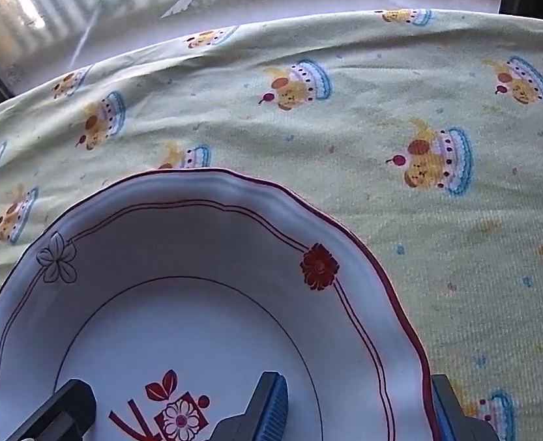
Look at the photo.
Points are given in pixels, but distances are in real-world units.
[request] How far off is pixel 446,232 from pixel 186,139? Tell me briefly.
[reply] Roughly 13.0 centimetres in a straight line.
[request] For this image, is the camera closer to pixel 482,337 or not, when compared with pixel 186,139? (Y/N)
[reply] Y
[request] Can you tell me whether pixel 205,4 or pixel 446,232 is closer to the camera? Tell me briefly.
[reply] Pixel 446,232 is the nearer one.
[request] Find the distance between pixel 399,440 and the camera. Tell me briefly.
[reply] Looks like 8.6 centimetres.
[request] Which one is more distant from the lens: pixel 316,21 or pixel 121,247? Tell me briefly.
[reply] pixel 316,21
